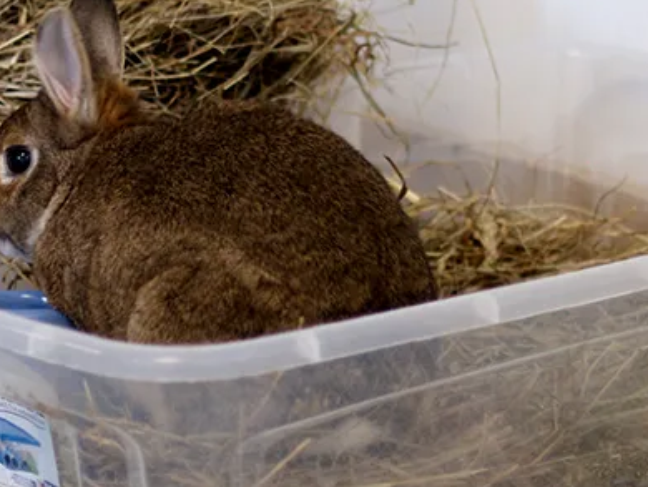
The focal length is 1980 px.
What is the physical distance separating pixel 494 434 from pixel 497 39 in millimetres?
1174

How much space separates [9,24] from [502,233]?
0.68 metres

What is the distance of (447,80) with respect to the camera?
2.75 metres

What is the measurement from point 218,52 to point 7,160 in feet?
1.16

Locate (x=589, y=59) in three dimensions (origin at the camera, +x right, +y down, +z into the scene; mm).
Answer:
(368, -256, 2749)

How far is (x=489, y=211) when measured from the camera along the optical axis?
2.54 metres

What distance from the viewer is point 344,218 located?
187 cm

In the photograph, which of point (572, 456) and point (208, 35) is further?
point (208, 35)

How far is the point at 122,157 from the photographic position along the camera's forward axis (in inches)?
78.2

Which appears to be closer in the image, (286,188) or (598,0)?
(286,188)

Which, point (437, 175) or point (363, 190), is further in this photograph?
point (437, 175)

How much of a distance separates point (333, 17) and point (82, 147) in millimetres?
486

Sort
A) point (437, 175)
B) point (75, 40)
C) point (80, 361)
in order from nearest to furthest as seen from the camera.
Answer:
point (80, 361) < point (75, 40) < point (437, 175)

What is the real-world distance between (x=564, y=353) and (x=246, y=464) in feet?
1.10

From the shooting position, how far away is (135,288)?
1.86 metres

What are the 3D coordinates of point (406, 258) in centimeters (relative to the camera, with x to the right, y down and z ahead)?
(8, 1, 191)

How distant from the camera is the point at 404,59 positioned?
107 inches

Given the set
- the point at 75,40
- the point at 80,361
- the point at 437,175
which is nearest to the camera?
the point at 80,361

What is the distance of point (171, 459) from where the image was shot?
5.46ft

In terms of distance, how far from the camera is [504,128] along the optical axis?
2759 mm

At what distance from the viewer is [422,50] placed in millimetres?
2752

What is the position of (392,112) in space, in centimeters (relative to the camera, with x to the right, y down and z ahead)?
(9, -18, 270)

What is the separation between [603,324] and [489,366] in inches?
5.2
